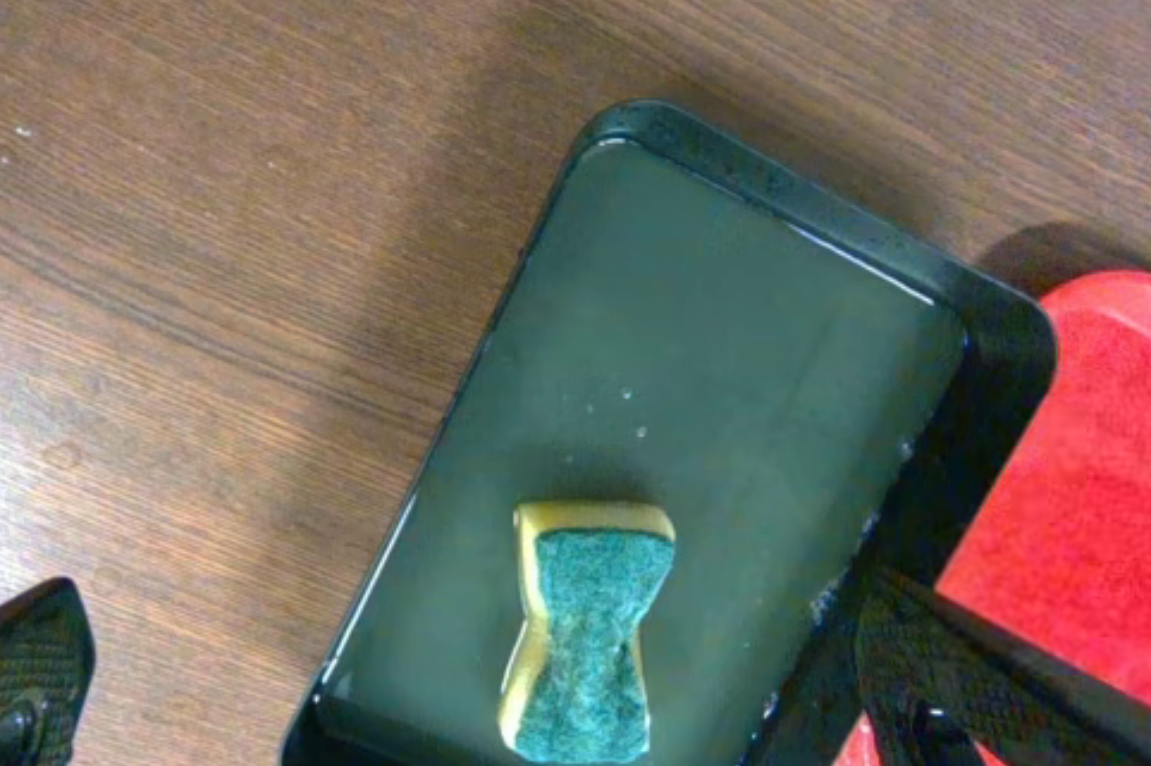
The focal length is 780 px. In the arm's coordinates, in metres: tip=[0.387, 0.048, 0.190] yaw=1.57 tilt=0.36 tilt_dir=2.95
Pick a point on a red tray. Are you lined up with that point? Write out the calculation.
Red tray: pixel (1092, 564)
Spot straight below the gripper: (439, 376)
Error right in the picture ~ 0.273 m
Error up in the picture ~ -0.080 m
Picture right, in the arm's axes = (cos(yaw), sin(yaw)) = (cos(1.57), sin(1.57)) = (0.001, 1.000)
Picture up, in the arm's axes = (-sin(yaw), cos(yaw)) = (-1.000, 0.001)
Move = error right * picture right + error up * picture up = 0.273 * (0.001, 1.000) + (-0.080) * (-1.000, 0.001) = (0.080, 0.273) m
New position = tip + move = (0.387, 0.048) + (0.080, 0.273) = (0.467, 0.321) m
Length of the move = sqrt(0.080**2 + 0.273**2) = 0.284 m
Lined up (within 0.02 m)? 0.284 >= 0.02, so no
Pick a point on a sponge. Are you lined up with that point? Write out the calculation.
Sponge: pixel (595, 545)
Spot straight below the gripper: (439, 376)
Error right in the picture ~ 0.055 m
Error up in the picture ~ -0.055 m
Picture right, in the arm's axes = (cos(yaw), sin(yaw)) = (cos(1.57), sin(1.57)) = (0.001, 1.000)
Picture up, in the arm's axes = (-sin(yaw), cos(yaw)) = (-1.000, 0.001)
Move = error right * picture right + error up * picture up = 0.055 * (0.001, 1.000) + (-0.055) * (-1.000, 0.001) = (0.055, 0.055) m
New position = tip + move = (0.387, 0.048) + (0.055, 0.055) = (0.442, 0.103) m
Length of the move = sqrt(0.055**2 + 0.055**2) = 0.078 m
Lined up (within 0.02 m)? 0.078 >= 0.02, so no
